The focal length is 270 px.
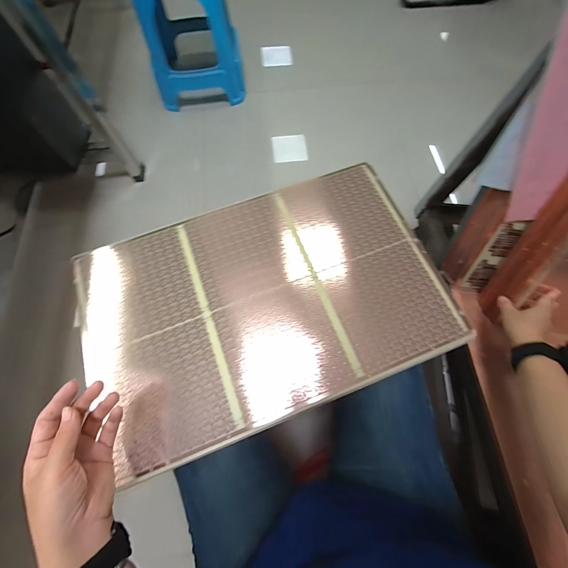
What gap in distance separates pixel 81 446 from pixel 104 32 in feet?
6.75

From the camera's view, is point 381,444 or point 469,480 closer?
point 381,444

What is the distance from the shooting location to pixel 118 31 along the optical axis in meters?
1.50

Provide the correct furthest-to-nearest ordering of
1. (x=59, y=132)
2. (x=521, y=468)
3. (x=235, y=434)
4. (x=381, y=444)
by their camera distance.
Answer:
(x=59, y=132) → (x=521, y=468) → (x=381, y=444) → (x=235, y=434)

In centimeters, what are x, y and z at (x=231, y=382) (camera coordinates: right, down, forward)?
(-7.2, 13.5, 37.4)

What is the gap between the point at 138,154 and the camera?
108.1cm

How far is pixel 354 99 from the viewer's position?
1170 millimetres

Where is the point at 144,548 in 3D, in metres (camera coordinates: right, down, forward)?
(-0.391, 0.742, 0.769)

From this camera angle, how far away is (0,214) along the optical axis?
1.11 metres

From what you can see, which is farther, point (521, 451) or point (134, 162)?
point (134, 162)

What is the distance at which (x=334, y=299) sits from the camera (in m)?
0.41

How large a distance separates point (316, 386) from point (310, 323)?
8.6 centimetres

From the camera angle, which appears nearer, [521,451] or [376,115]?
[521,451]

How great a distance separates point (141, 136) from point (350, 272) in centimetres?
112.6

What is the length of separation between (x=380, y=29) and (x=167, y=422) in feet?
4.61

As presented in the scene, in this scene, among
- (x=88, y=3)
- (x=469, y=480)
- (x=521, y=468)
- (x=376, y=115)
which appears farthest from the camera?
(x=88, y=3)

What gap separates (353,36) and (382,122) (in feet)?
1.08

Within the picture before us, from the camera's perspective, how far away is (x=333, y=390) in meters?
0.37

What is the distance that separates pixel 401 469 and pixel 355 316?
220 millimetres

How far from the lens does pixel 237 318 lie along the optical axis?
1.327ft

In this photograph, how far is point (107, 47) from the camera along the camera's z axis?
1.41m

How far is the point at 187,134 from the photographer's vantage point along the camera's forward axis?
118.0cm

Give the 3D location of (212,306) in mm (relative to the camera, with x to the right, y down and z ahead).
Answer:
(-107, 34, 410)
